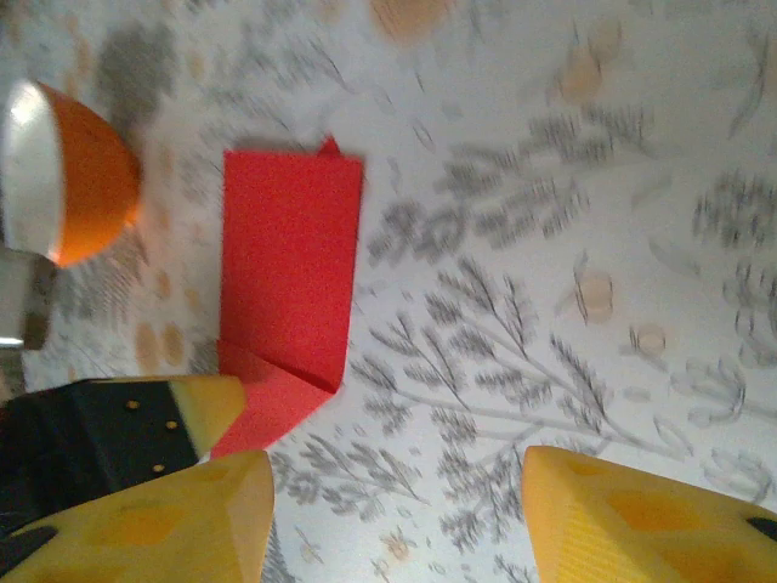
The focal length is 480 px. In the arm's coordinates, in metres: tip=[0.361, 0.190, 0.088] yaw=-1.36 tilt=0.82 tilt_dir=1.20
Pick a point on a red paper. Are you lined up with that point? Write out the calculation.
Red paper: at (289, 203)
Going straight down, the gripper lands at: (550, 398)
Offset right in the picture ≈ -0.117 m
Offset up in the picture ≈ 0.073 m
Picture right, in the arm's axes = (cos(yaw), sin(yaw)) = (cos(-1.36), sin(-1.36)) = (0.209, -0.978)
Picture up, in the arm's axes = (-sin(yaw), cos(yaw)) = (0.978, 0.209)
Move = offset right × picture right + offset up × picture up = -0.117 × (0.209, -0.978) + 0.073 × (0.978, 0.209) = (0.047, 0.130) m
New position = tip + move = (0.361, 0.190) + (0.047, 0.130) = (0.408, 0.320) m
Distance to move = √(0.047² + 0.130²) = 0.138 m
Lined up (within 0.02 m)? 0.138 ≥ 0.02, so no
